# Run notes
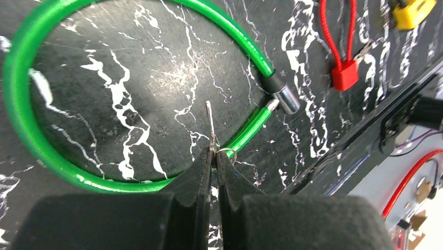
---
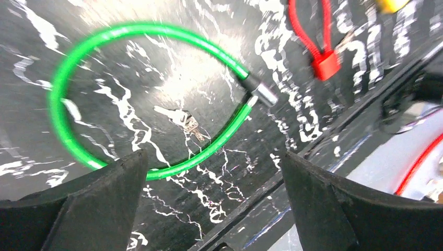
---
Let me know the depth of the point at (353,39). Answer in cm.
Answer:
That's 35.9 centimeters.
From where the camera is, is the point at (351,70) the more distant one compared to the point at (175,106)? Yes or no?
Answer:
Yes.
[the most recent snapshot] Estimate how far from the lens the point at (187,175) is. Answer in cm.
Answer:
32.1 centimeters, roughly.
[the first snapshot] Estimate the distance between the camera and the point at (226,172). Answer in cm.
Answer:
Its depth is about 10.1 centimeters.
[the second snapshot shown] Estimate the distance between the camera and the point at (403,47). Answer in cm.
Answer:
Maybe 41.8 centimeters.
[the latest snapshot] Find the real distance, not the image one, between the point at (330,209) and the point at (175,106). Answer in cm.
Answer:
My estimate is 22.2 centimeters.
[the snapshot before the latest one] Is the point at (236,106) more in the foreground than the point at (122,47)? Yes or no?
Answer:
No.
